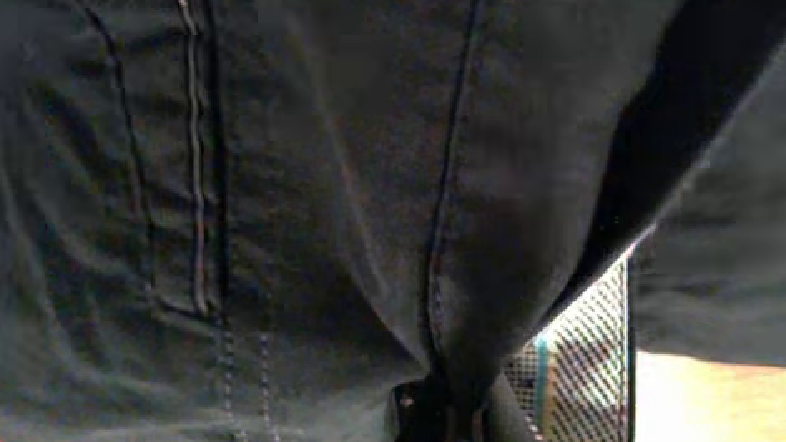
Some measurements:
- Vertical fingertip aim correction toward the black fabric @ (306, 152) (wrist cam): up
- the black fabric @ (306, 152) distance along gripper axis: 6 cm
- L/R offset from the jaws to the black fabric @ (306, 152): left by 4 cm
